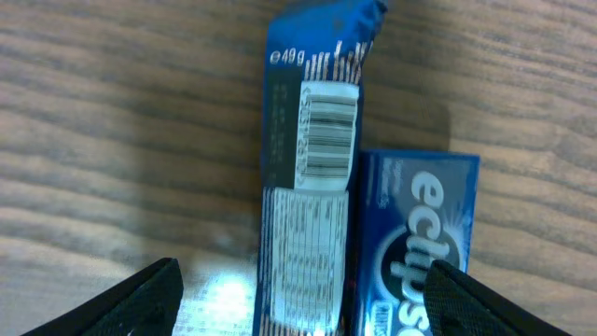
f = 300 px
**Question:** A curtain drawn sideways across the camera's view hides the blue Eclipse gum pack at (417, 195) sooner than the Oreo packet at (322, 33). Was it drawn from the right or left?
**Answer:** right

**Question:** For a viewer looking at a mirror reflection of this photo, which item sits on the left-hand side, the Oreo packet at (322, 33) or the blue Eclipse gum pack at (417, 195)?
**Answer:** the blue Eclipse gum pack

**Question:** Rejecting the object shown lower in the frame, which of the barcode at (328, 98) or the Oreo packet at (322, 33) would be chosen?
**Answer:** the Oreo packet

